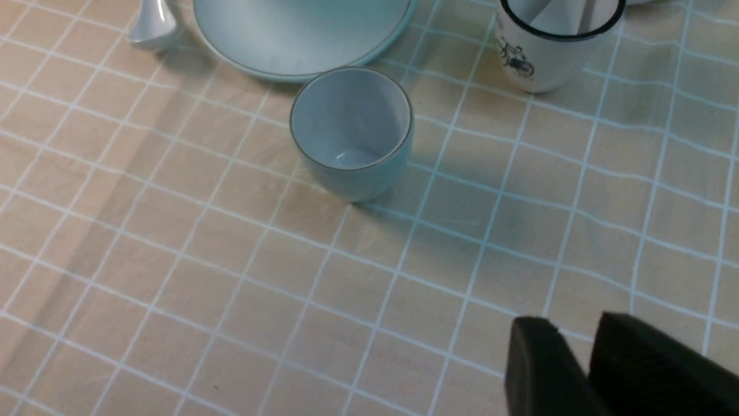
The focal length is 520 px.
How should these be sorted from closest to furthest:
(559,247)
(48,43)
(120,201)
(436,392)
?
(436,392) → (559,247) → (120,201) → (48,43)

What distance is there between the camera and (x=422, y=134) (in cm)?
38.2

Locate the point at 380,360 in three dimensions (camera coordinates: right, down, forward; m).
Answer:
(0.001, 0.087, 0.321)

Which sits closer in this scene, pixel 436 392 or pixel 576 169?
pixel 436 392

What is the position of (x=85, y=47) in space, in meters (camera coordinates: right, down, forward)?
(-0.242, -0.140, 0.432)

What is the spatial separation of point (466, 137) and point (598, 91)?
104 mm

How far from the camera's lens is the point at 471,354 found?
0.32 meters

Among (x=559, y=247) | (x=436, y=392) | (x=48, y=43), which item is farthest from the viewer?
(x=48, y=43)

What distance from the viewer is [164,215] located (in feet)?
1.21

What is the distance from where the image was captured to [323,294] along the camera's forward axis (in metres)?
0.34

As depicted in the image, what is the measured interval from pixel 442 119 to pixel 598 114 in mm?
112

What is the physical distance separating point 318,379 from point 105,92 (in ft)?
0.93

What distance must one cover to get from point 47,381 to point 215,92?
22.9cm

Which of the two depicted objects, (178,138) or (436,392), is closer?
(436,392)

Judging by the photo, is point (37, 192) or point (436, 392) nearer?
point (436, 392)

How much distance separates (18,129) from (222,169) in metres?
0.17

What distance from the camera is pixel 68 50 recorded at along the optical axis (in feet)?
1.42

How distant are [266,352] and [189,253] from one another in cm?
8.9

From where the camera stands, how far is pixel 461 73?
1.314ft

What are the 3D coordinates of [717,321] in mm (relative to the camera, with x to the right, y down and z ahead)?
(204, 63, 318)

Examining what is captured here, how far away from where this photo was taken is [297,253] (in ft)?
1.15

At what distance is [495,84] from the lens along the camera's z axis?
39.5 centimetres

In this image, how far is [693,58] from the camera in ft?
1.29
